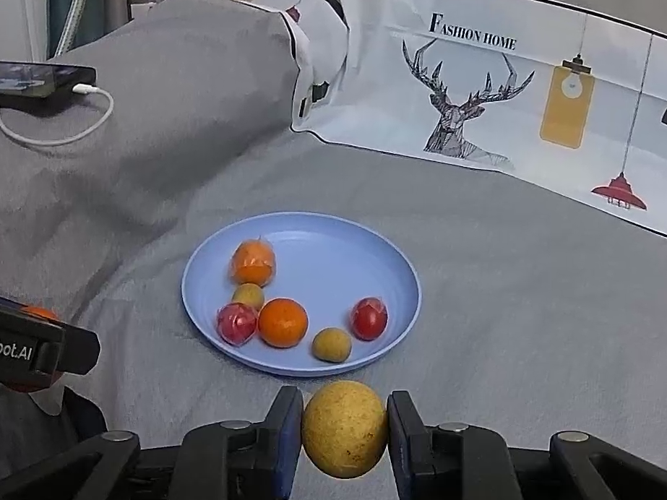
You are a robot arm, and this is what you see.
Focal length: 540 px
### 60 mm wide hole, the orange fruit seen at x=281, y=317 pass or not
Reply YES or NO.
YES

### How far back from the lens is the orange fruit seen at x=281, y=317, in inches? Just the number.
16.0

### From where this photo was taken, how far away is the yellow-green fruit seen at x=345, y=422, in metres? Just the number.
0.124

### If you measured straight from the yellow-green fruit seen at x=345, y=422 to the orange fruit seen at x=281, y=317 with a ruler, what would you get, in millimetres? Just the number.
287

